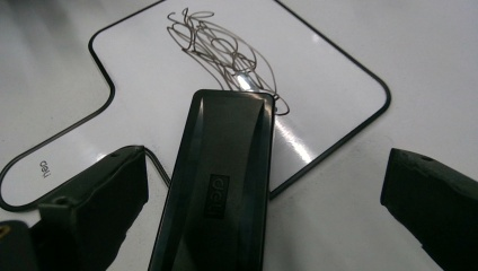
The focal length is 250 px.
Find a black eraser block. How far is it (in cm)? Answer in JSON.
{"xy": [210, 239], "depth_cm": 10.8}
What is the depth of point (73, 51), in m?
0.216
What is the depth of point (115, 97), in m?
0.185
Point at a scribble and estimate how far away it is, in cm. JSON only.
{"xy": [218, 49], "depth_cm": 19.9}
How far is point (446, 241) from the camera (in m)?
0.068
